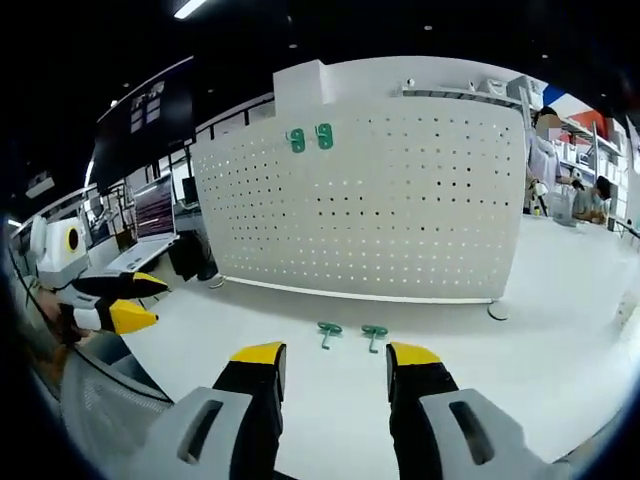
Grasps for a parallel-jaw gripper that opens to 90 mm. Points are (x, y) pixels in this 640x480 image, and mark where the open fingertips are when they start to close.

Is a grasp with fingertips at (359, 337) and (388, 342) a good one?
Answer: Yes

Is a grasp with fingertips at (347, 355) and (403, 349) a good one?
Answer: No

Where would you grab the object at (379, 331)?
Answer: [[348, 335], [400, 332]]

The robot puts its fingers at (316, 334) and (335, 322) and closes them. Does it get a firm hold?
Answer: Yes

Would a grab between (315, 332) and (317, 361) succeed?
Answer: No

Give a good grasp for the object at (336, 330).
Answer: [[316, 325], [345, 334]]

